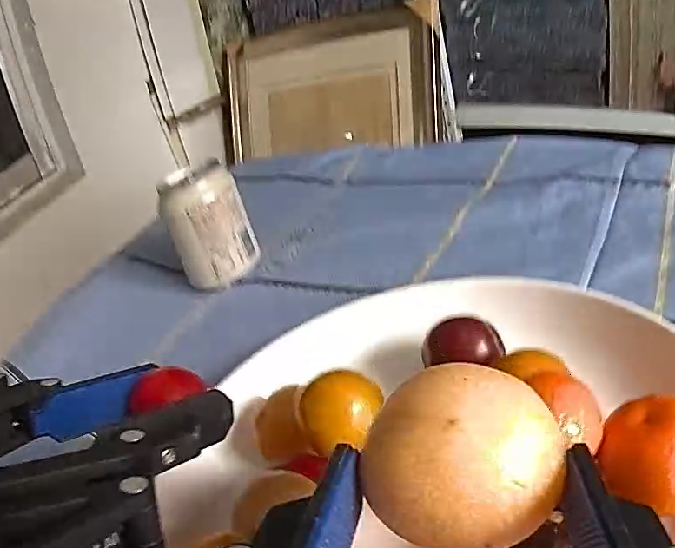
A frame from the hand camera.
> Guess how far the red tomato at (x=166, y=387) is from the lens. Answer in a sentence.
It's 18.4 cm away.
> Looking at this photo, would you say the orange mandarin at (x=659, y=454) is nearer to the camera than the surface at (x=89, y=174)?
Yes
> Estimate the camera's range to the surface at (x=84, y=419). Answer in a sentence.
I'd say 17.2 cm.
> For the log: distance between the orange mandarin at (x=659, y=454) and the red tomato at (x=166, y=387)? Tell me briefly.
Around 17.4 cm.
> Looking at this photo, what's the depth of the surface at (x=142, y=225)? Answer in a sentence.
It's 143.1 cm away.
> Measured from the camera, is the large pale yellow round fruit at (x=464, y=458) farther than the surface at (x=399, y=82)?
No
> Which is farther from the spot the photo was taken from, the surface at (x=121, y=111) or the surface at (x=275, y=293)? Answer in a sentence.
The surface at (x=121, y=111) is farther.
